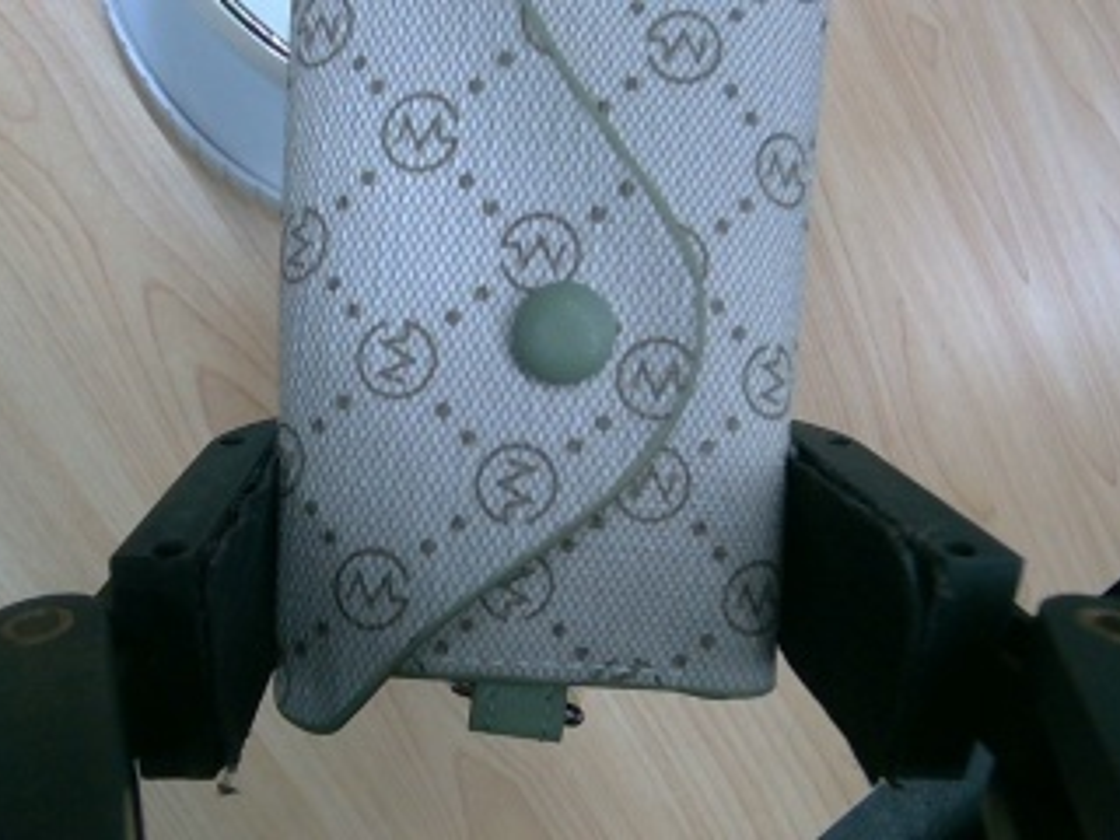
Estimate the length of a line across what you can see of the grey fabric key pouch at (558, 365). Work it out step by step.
Actual size ~ 5.5 cm
Opposite edges: (284, 363), (791, 367)
Size in pixels = sqrt((791 - 284)**2 + (367 - 363)**2) = 507 px
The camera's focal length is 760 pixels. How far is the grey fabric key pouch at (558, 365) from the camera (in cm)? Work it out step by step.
Distance = focal length * actual size / size in pixels = 760 * 5.5 / 507 = 8.2 cm
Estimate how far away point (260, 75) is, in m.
0.21
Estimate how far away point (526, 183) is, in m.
0.08
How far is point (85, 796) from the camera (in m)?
0.05
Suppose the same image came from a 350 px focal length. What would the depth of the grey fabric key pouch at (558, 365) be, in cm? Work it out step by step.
Distance = focal length * actual size / size in pixels = 350 * 5.5 / 507 = 3.8 cm
